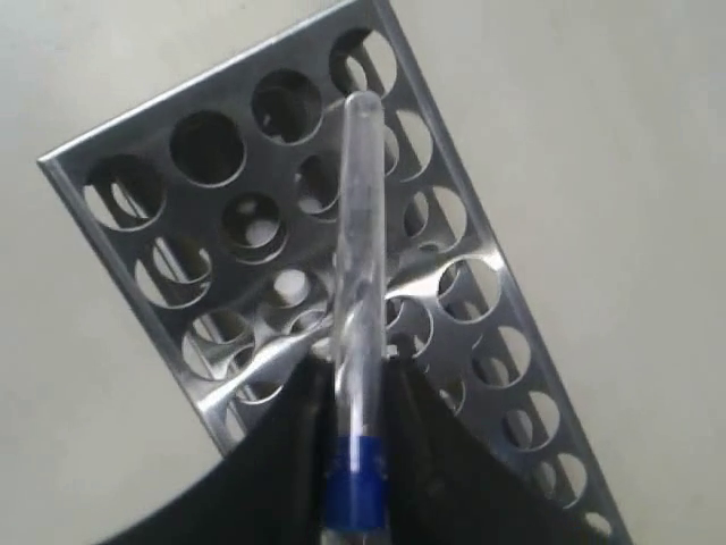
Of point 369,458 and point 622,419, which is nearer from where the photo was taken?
point 369,458

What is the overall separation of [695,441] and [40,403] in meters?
0.338

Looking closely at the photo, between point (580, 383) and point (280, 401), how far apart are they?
0.807 ft

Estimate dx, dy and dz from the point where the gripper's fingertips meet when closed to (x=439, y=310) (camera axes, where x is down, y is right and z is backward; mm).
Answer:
(-11, 26, -65)

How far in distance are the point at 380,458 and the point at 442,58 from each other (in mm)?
210

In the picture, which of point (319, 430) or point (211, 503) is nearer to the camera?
point (211, 503)

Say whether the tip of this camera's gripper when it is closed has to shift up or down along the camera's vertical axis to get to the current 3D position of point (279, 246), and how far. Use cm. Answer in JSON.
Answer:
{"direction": "up", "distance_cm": 3.2}

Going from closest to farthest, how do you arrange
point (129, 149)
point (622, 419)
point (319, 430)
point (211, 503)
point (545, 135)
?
point (211, 503), point (319, 430), point (129, 149), point (545, 135), point (622, 419)

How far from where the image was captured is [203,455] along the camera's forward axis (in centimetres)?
25.9

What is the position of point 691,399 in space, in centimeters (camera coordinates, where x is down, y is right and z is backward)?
(8.4, 18.5, -31.6)

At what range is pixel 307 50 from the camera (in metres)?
0.165

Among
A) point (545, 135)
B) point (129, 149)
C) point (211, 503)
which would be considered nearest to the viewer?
point (211, 503)

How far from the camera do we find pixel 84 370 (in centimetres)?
24.4

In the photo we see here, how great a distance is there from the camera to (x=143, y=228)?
161mm

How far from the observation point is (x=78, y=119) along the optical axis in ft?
0.763

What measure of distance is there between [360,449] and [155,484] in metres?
0.195

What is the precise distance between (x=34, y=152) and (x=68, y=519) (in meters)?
0.159

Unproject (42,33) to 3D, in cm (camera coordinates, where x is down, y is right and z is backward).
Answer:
(-8.6, -12.8, -22.7)

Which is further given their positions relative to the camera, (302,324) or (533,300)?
(533,300)

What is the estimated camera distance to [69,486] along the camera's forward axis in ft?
0.811

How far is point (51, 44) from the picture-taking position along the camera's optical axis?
0.228 m

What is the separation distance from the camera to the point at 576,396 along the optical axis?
299 mm

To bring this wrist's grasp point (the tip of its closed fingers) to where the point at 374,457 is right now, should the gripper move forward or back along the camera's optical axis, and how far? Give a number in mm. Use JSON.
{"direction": "back", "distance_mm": 21}

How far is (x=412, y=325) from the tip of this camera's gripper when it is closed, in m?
0.070

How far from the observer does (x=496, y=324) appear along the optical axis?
18.8 centimetres

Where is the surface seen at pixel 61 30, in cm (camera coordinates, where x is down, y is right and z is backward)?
(-8.8, -12.1, -22.8)

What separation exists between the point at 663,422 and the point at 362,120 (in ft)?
0.897
